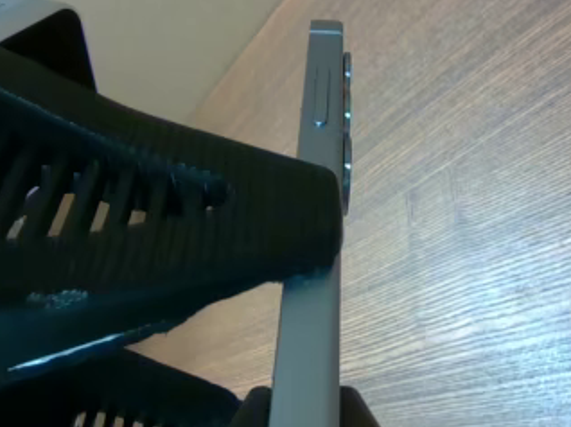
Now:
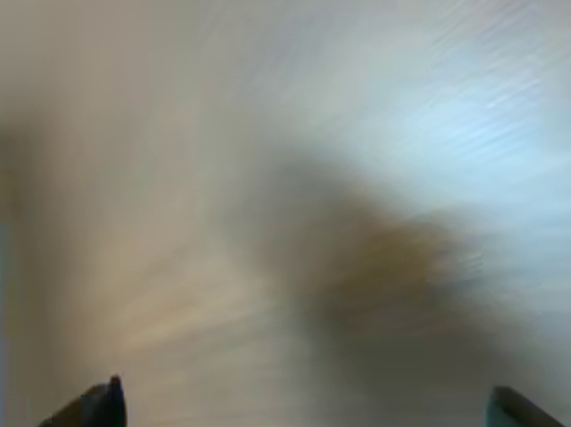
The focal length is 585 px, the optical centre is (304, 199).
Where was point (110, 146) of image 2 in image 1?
hidden
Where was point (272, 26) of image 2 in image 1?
[554, 67]
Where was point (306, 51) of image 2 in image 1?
out of view
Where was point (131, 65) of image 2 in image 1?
hidden
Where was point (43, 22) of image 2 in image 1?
[216, 76]
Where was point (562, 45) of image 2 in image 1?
out of view
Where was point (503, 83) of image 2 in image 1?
out of view
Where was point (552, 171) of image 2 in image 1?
out of view
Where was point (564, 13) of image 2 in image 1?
out of view
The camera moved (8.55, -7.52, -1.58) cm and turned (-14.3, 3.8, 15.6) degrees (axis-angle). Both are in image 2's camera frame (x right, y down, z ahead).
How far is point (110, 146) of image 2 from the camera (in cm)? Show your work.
Match in image 1: hidden, so can't triangulate
Estimated depth ≈ 52.5 cm
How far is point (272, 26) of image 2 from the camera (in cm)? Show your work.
Match in image 1: (554, 67)
Lens distortion: small
With the camera's turn undone = (554, 67) rotated by (14.3, -3.8, -15.6) degrees = (465, -157)
Shift in x = 465 - 272 = 193 px
Pixels from centre = 465 - 304 = 161 px
Depth = (focal length · move right - pixels from centre · move ahead) / shift = (585 · 8.55 - 161 · (-1.58)) / 193 = (5001.75 - (-254.38)) / 193 = 5256.13 / 193 = 27.2 cm
